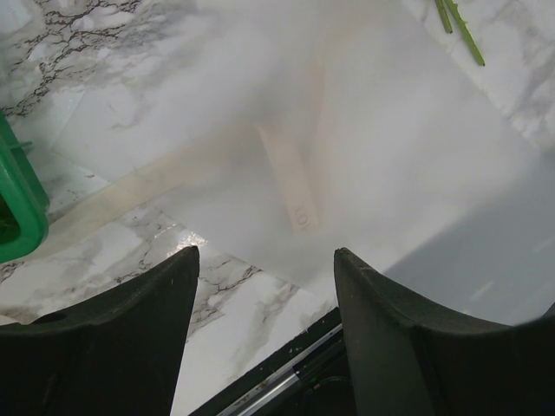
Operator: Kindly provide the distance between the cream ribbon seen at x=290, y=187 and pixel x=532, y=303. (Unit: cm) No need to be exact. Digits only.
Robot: 36
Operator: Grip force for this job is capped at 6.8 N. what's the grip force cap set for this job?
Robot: The grip force is capped at 6.8 N.
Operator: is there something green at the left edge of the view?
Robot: Yes, there is
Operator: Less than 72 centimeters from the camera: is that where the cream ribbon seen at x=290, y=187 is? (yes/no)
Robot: yes
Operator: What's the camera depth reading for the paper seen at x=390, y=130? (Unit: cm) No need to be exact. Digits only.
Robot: 31
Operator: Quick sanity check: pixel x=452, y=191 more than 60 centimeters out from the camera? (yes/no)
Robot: no
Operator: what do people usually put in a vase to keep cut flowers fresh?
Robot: Water
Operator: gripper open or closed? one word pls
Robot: Open
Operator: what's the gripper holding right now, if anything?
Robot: Nothing
